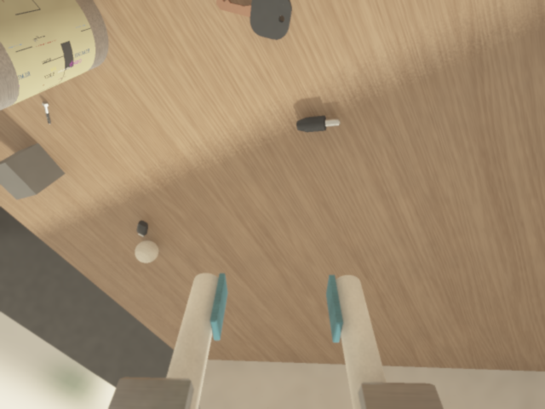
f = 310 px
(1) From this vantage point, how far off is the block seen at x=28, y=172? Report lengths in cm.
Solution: 33.4 cm
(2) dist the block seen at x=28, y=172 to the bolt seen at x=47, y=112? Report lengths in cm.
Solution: 7.3 cm
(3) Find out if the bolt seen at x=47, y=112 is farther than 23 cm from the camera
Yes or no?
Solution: yes
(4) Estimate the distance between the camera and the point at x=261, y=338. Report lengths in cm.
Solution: 49.3 cm
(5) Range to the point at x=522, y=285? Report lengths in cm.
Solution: 27.7 cm
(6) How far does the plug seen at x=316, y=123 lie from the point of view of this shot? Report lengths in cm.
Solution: 22.5 cm
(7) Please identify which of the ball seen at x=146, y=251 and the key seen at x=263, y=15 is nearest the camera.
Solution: the key
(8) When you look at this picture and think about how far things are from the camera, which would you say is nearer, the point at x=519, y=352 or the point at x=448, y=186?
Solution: the point at x=448, y=186
